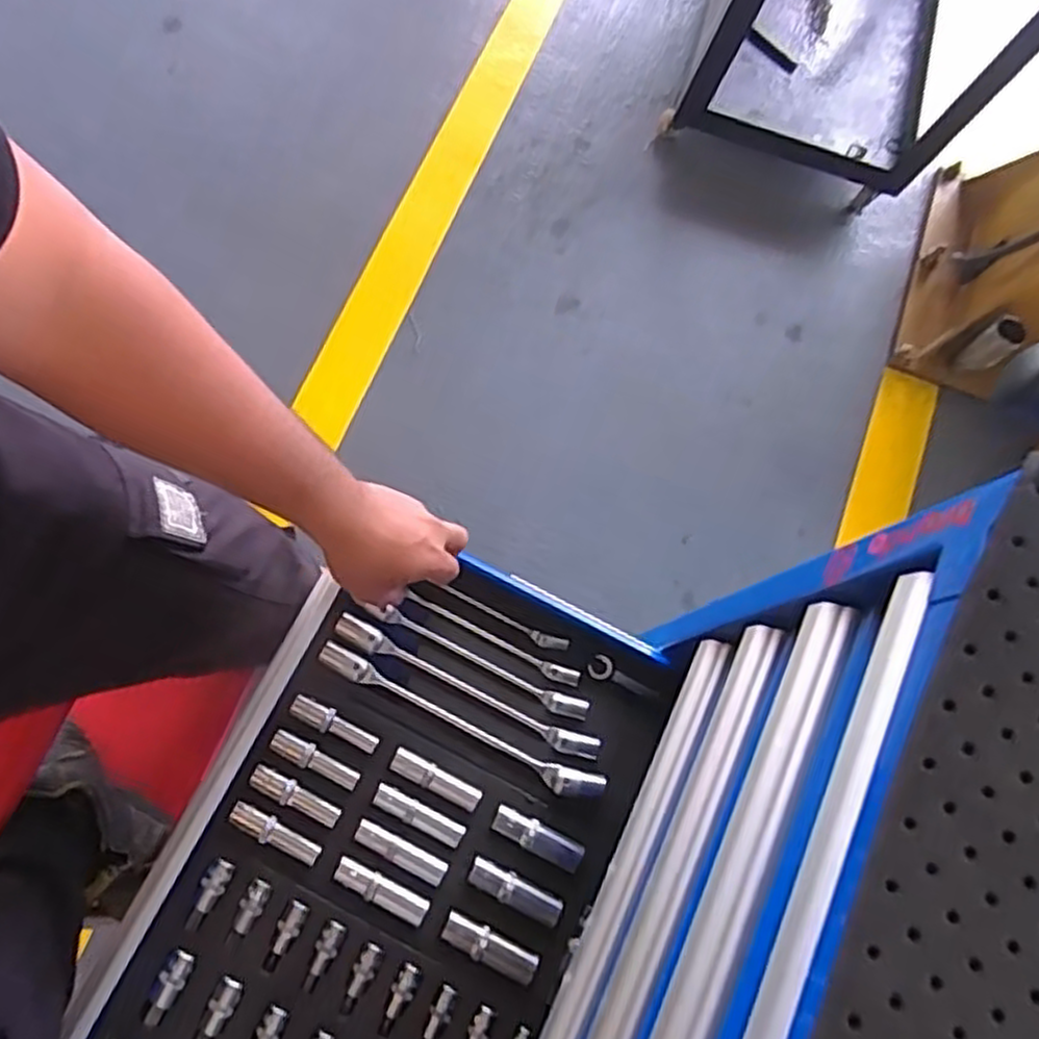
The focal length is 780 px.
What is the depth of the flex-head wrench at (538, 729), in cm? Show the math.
Edges: (337, 624), (597, 755)
Physical size across the view ~ 24.8 cm
Size in pixels = sqrt((597 - 337)**2 + (755 - 624)**2) = 291 px
Depth = focal length * physical size / size in pixels = 780 * 24.8 / 291 = 66.5 cm
